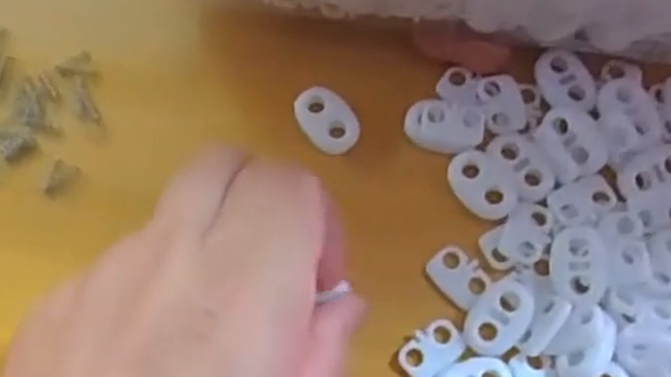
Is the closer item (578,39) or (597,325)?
(597,325)

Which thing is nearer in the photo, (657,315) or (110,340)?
(110,340)

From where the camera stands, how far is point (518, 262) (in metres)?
0.243

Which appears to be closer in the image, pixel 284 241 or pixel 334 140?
pixel 284 241

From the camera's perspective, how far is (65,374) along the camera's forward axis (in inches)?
6.74

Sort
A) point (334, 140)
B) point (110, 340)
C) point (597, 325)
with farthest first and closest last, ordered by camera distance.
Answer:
point (334, 140) → point (597, 325) → point (110, 340)

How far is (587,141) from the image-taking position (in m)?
0.248

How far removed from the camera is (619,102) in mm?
252

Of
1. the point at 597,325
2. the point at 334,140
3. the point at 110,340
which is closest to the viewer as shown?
the point at 110,340

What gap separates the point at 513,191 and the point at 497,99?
3.0cm

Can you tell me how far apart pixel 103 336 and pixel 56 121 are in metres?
0.106

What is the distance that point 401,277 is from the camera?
0.248m

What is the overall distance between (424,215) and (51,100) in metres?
0.120

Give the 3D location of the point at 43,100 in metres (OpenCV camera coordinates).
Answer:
(-0.091, -0.027, 0.260)

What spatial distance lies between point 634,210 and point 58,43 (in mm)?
183

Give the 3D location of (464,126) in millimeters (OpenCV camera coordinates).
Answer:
(38, -18, 251)

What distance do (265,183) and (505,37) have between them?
0.100 metres

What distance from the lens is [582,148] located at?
0.247 m

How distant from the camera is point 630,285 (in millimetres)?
234

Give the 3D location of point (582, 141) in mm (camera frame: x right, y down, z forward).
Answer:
(71, -13, 248)

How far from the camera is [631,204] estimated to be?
24.4 cm

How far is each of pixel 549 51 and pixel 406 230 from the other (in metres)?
0.071

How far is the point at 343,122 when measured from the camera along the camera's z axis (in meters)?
0.253
